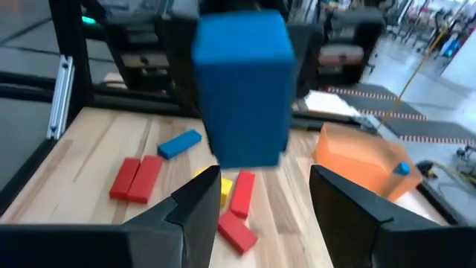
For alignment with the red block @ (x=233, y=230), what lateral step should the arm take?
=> 22 millimetres to the left
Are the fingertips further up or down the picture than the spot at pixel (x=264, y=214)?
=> up
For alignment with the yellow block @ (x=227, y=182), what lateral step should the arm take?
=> 35 millimetres to the left
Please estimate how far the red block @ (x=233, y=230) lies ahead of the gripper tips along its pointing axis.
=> around 172 millimetres
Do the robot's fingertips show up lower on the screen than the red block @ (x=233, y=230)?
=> no
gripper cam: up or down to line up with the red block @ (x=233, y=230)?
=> down
